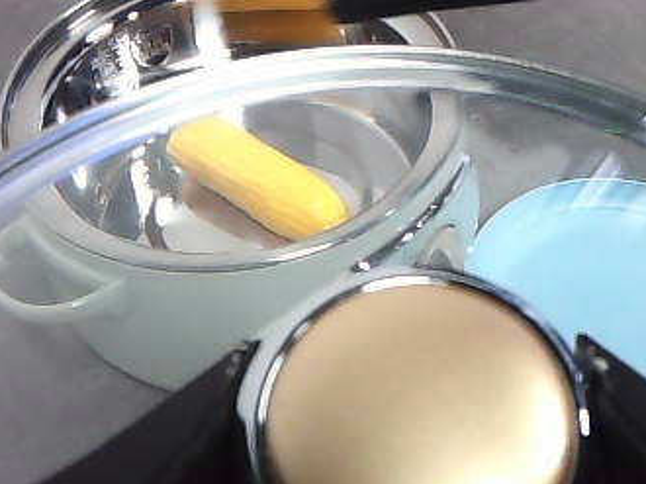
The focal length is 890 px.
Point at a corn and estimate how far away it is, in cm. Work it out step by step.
Location: (280, 194)
Endpoints: (239, 206), (275, 149)
Apparent size = √((275 - 239)² + (206 - 149)²) = 67 px
Real size ≈ 3.3 cm
Depth = focal length × real size / apparent size = 890 × 3.3 / 67 = 43.8 cm
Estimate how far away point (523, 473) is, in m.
0.099
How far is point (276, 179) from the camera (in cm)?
44.2
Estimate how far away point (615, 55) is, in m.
0.688
